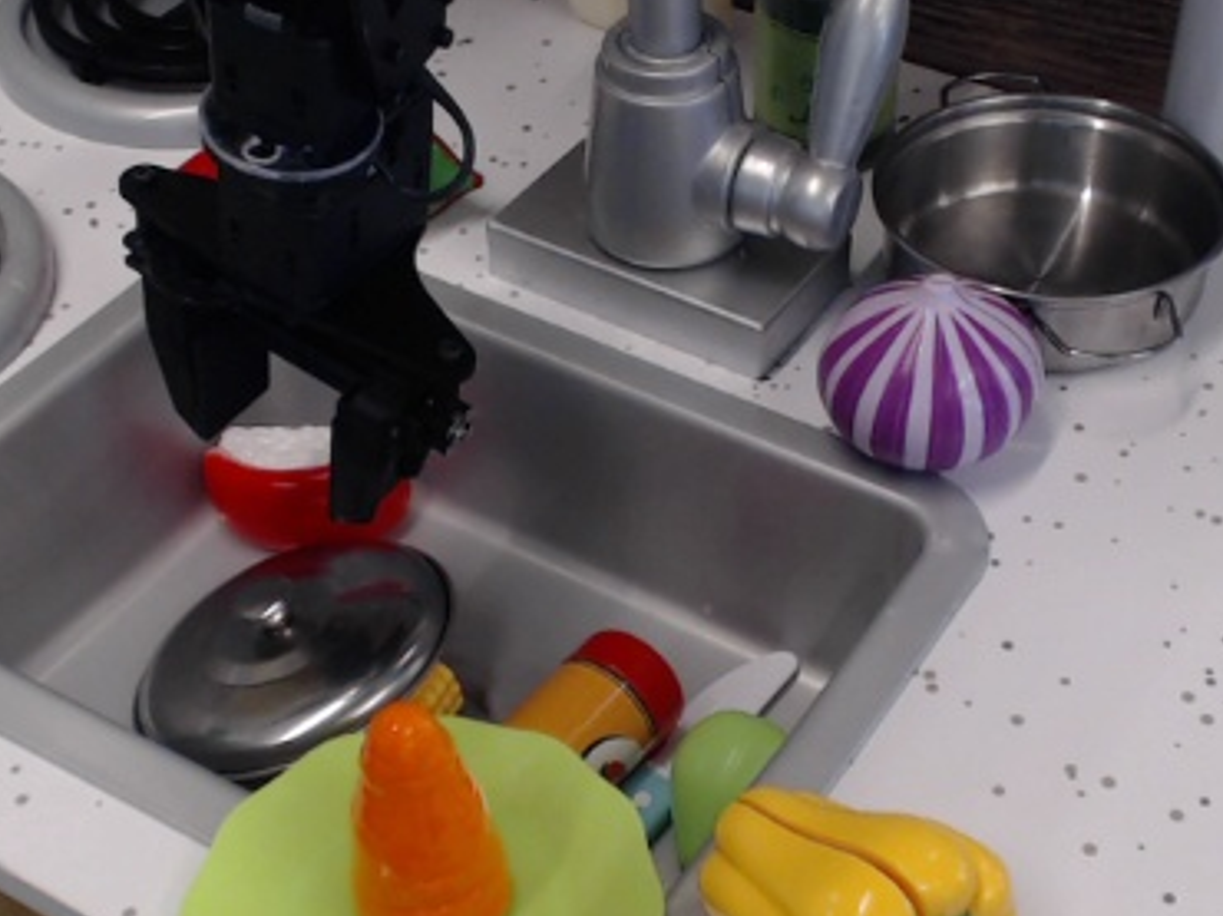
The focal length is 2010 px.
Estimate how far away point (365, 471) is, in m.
0.490
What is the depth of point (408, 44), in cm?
43.1
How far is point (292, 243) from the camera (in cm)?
45.3
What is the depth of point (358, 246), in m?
0.469
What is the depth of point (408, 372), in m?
0.476
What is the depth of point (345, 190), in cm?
45.1
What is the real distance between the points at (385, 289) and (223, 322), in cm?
6.2
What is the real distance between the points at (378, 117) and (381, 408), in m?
0.068
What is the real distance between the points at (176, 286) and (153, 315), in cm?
1.2
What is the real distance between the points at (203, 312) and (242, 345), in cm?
2.6
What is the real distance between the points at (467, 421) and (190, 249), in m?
0.081
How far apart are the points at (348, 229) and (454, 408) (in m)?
0.049
